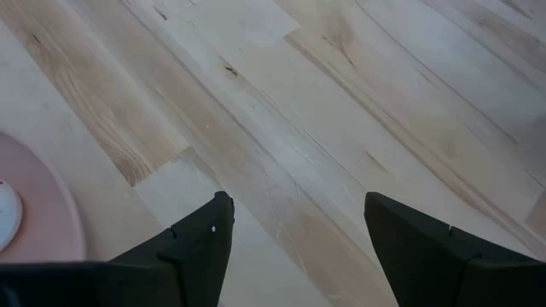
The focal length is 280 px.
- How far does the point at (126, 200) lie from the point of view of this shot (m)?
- Approximately 0.165 m.
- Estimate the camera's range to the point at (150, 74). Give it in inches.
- Roughly 7.8 in.
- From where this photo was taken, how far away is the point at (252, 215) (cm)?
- Maybe 16.9 cm.
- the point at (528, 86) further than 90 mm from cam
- yes
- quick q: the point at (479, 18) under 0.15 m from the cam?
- no
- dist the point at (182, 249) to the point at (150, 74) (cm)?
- It comes to 17.1 cm.
